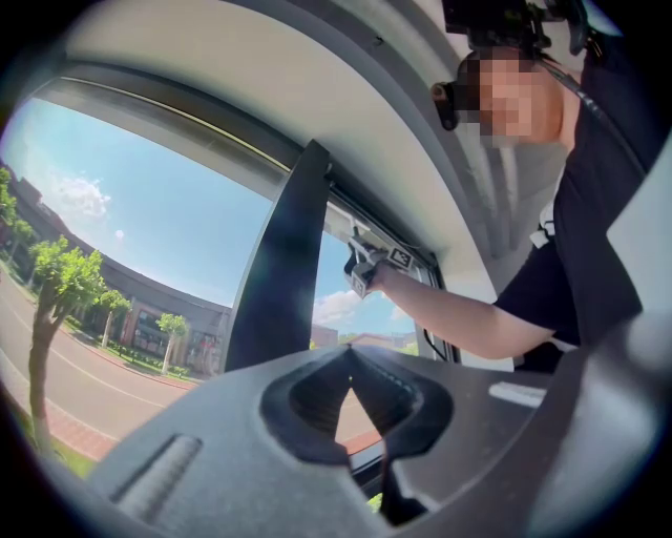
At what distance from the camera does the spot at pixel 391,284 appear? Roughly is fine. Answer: From the lens, the spot at pixel 391,284 is about 15 inches away.
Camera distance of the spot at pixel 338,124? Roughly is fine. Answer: In camera coordinates, the spot at pixel 338,124 has a depth of 15 inches.
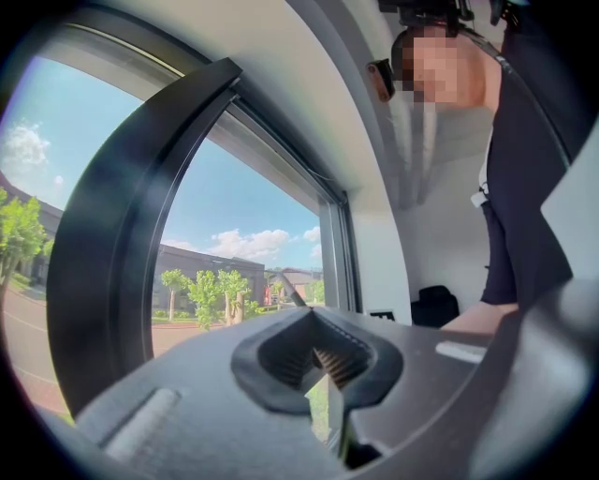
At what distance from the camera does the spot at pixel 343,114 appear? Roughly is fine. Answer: From the lens, the spot at pixel 343,114 is about 17 inches away.
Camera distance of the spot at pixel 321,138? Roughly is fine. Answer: In camera coordinates, the spot at pixel 321,138 has a depth of 22 inches.
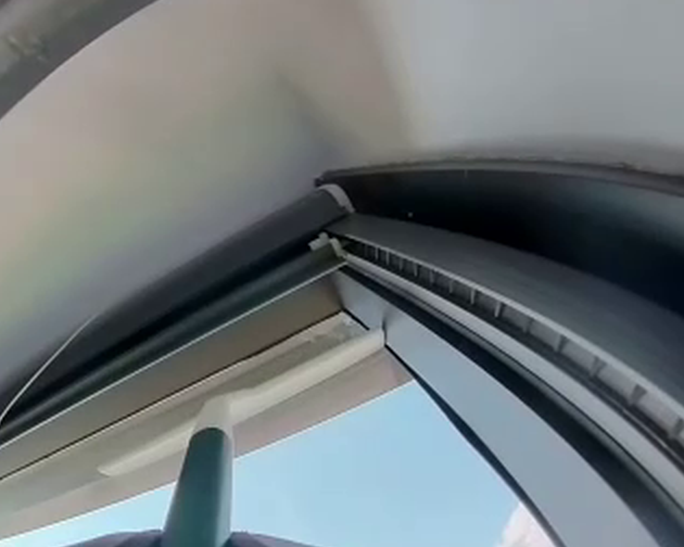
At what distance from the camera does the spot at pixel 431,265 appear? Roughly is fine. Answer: From the lens, the spot at pixel 431,265 is about 7 inches away.
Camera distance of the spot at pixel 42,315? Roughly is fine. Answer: In camera coordinates, the spot at pixel 42,315 has a depth of 11 inches.
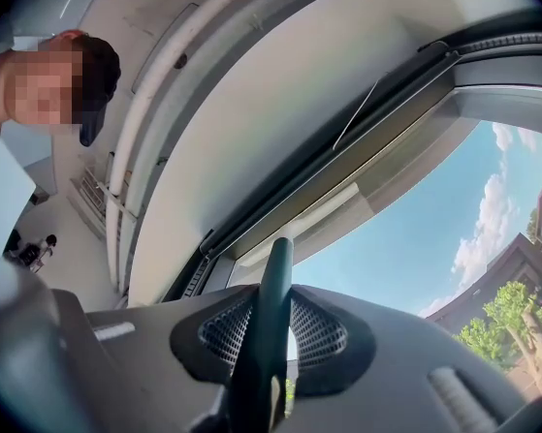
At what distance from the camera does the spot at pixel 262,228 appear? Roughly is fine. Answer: From the lens, the spot at pixel 262,228 is about 12 inches away.
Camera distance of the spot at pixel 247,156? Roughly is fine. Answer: In camera coordinates, the spot at pixel 247,156 has a depth of 14 inches.
